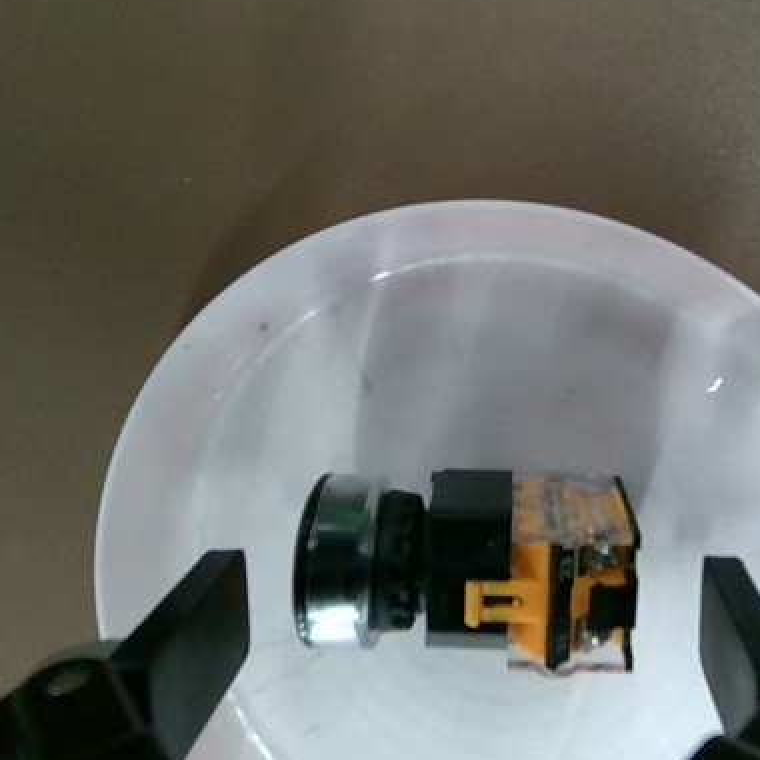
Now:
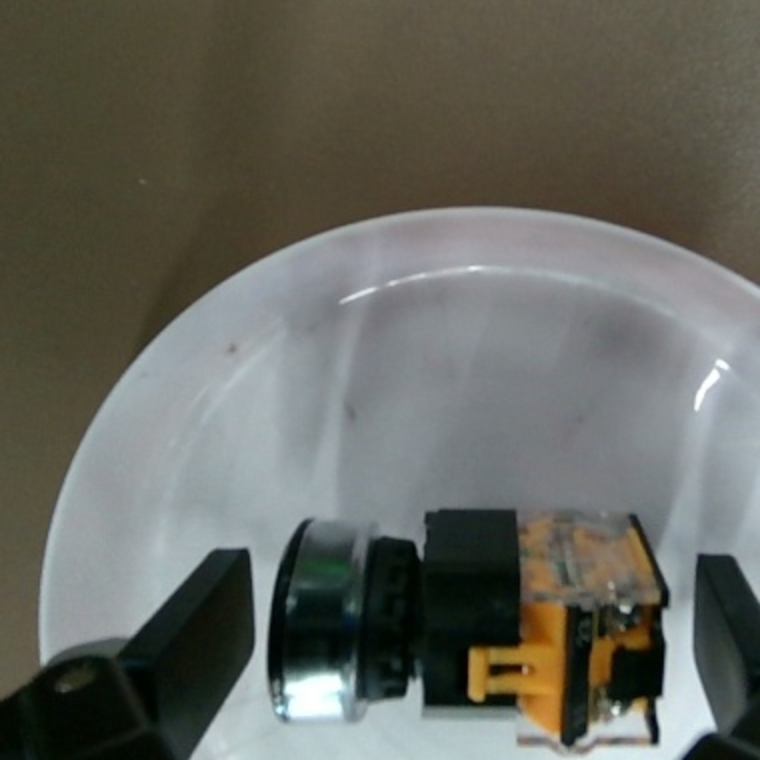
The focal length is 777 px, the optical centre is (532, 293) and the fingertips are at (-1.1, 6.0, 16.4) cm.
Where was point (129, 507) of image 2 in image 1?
[172, 467]
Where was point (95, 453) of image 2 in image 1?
[143, 418]
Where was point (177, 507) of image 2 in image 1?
[214, 467]
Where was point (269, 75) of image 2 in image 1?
[302, 79]
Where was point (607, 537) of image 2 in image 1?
[592, 493]
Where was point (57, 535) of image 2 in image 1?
[110, 490]
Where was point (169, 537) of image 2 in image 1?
[207, 493]
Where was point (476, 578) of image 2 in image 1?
[473, 523]
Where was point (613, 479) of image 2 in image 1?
[600, 445]
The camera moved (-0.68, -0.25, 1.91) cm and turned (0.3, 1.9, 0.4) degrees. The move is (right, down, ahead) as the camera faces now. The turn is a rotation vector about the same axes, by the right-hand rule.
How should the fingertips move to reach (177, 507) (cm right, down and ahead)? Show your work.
Same point in image 1: (214, 467)
Lens distortion: small
With the camera's turn undone = (214, 467) rotated by (-0.3, -1.9, -0.4) degrees = (184, 476)
Parallax in y = 476 - 507 = -31 px
Pixels from centre = 476 - 293 = 183 px
Depth = (focal length * move down - pixels from centre * move ahead) / parallax = (777 * (-0.25) - 183 * 1.91) / (-31) = (-194.25 - 349.53) / (-31) = -543.78 / (-31) = 17.5 cm
Right of the camera = (x - centre x) * depth / focal length = (177 - 532) * 17.5 / 777 = -8.0 cm
Down from the camera = (y - centre y) * depth / focal length = (507 - 293) * 17.5 / 777 = 4.8 cm
Offset = (right, down, depth) - fingertips = (-8.0, 4.8, 17.5) - (-1.1, 6.0, 16.4) = (-6.9, -1.2, 1.1) cm
Is that point where the fingertips would close? no
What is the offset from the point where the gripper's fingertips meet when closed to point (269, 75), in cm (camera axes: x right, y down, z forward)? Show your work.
Same point in image 1: (302, 79)
Lens distortion: small
With the camera's turn undone = (302, 79) rotated by (-0.3, -1.9, -0.4) degrees = (273, 83)
Parallax in y = 83 - 75 = 8 px, too small to triangulate
Depth by eye: about 15.7 cm
Right of the camera = (x - centre x) * depth / focal length = (269 - 532) * 15.7 / 777 = -5.3 cm
Down from the camera = (y - centre y) * depth / focal length = (75 - 293) * 15.7 / 777 = -4.4 cm
Offset = (right, down, depth) - fingertips = (-5.3, -4.4, 15.7) - (-1.1, 6.0, 16.4) = (-4.2, -10.4, -0.7) cm
Is that point where the fingertips would close? no
